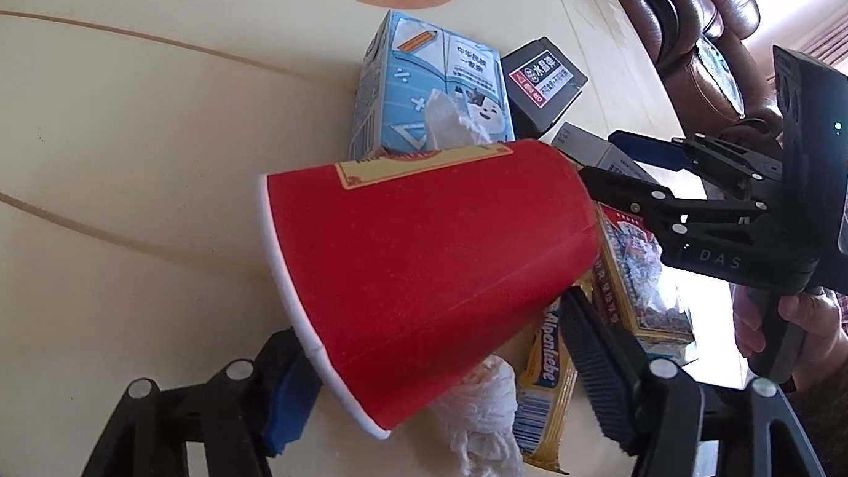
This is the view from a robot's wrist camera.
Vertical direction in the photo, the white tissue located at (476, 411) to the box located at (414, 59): up.
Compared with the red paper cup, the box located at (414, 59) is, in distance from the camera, farther.
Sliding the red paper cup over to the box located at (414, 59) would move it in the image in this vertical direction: up.
